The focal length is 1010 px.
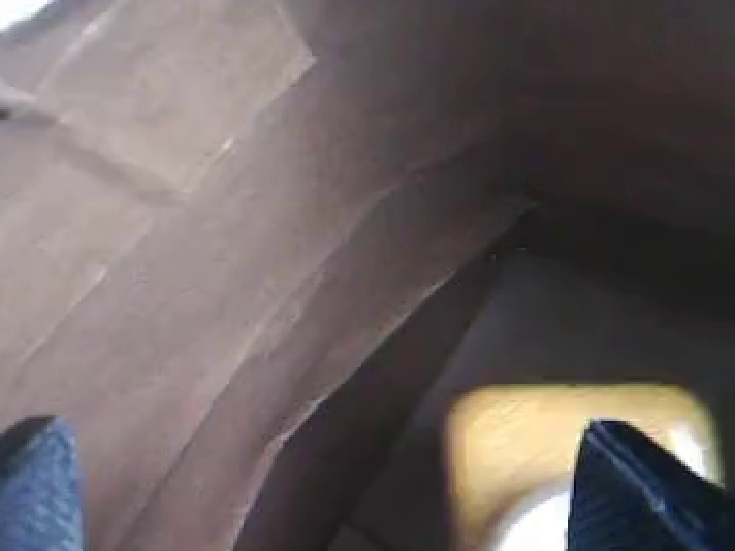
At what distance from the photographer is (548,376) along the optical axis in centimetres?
35.2

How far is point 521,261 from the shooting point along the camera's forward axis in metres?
0.366

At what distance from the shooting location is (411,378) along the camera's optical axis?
331mm

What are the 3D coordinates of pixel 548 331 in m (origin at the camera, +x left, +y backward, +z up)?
(-0.062, -0.357, -0.019)

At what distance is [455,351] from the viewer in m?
0.357

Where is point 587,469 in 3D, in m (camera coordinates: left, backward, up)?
(-0.024, -0.114, -0.021)

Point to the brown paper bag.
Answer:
(170, 281)

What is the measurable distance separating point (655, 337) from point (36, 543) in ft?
0.909

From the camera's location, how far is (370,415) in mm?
317

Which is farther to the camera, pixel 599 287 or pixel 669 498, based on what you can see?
pixel 599 287

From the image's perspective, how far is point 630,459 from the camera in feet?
0.348

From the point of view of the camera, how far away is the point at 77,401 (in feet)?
0.611

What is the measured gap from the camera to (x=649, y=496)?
3.87 inches

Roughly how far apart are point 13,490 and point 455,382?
0.885ft

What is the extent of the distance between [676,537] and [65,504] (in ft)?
0.209
